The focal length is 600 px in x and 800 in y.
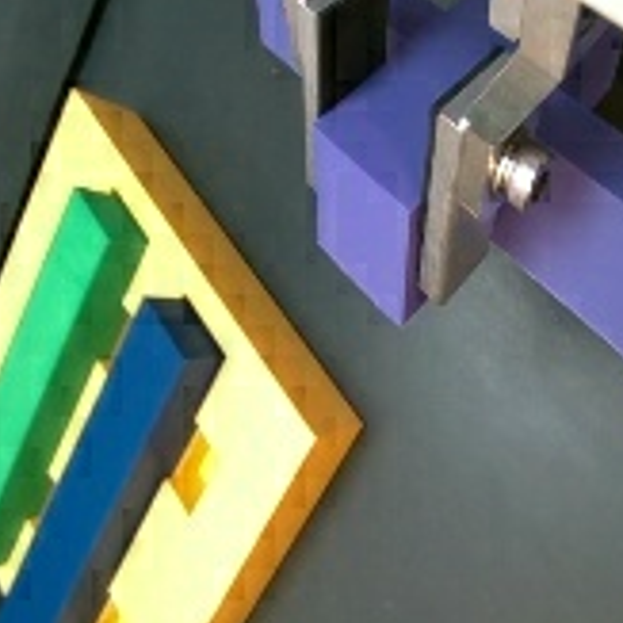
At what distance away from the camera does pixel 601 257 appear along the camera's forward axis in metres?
0.143

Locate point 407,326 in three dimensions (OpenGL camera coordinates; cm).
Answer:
(5.1, -0.6, -31.8)

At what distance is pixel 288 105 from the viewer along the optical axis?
0.361 m

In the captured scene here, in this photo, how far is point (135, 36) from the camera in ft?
1.411

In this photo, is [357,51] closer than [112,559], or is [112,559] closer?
[357,51]

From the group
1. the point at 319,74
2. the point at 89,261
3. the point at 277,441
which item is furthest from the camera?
the point at 89,261

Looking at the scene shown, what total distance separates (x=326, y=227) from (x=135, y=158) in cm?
24.2

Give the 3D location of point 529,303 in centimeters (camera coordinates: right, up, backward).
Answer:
(10.6, 0.3, -28.5)

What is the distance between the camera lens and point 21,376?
14.05 inches

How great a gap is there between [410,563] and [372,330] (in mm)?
96

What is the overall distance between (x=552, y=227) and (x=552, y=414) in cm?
14.8

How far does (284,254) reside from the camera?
14.19 inches

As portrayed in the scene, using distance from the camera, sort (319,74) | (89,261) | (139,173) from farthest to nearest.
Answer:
(139,173)
(89,261)
(319,74)

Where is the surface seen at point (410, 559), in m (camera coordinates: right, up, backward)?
(0.053, -0.099, -0.314)

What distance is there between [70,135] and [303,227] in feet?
0.497

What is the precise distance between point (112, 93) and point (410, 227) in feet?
1.183

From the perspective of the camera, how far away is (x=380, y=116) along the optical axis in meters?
0.150

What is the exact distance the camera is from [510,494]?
0.287 m

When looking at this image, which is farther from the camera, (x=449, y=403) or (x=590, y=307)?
(x=449, y=403)

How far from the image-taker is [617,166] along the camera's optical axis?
14.0 cm

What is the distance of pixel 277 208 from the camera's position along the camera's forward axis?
0.364m

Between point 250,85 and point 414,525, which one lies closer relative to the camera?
point 414,525

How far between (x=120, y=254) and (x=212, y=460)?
10.0cm
